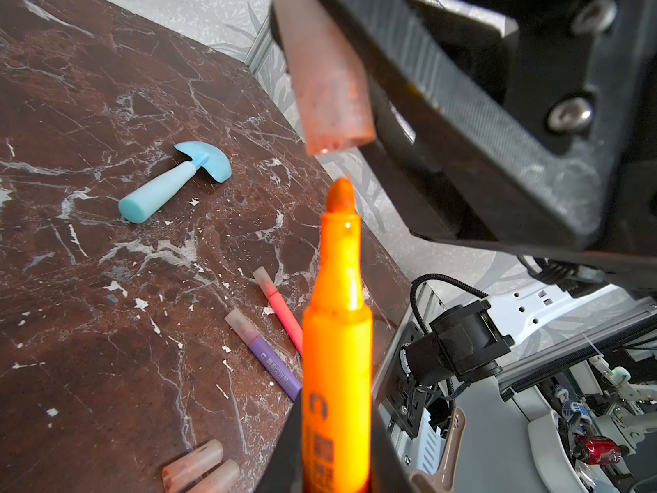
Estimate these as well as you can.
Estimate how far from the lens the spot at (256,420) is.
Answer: 249 mm
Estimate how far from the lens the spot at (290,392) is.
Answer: 279 mm
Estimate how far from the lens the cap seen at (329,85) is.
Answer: 52 mm
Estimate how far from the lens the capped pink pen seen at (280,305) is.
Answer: 327 mm
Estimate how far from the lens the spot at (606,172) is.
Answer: 58 mm
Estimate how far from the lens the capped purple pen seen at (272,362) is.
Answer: 278 mm
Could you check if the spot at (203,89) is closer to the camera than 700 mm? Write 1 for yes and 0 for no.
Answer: 1
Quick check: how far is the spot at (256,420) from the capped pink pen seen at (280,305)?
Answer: 112 mm
